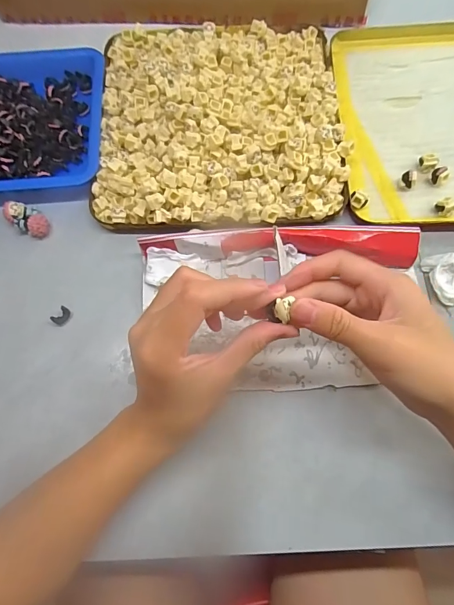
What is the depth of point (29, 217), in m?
0.329
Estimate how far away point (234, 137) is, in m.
0.342
